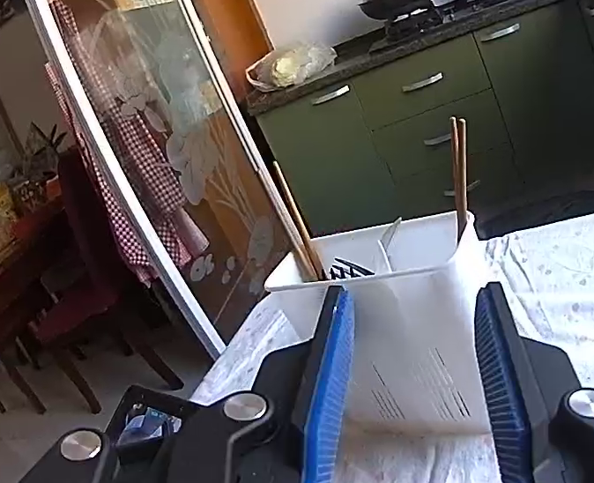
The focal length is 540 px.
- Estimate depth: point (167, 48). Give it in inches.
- The camera is 65.5 in from point (167, 48).
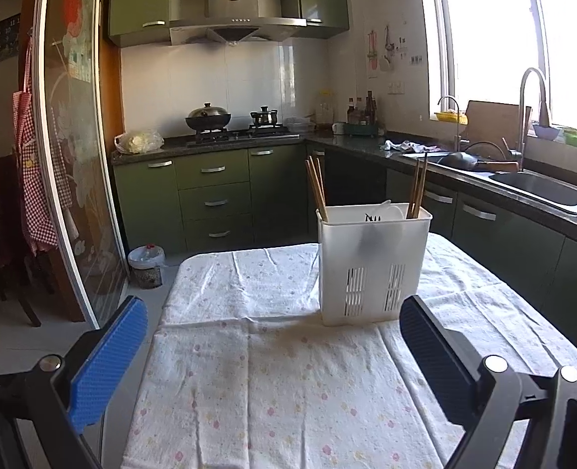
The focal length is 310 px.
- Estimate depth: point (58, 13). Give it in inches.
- The camera is 28.7 in from point (58, 13).
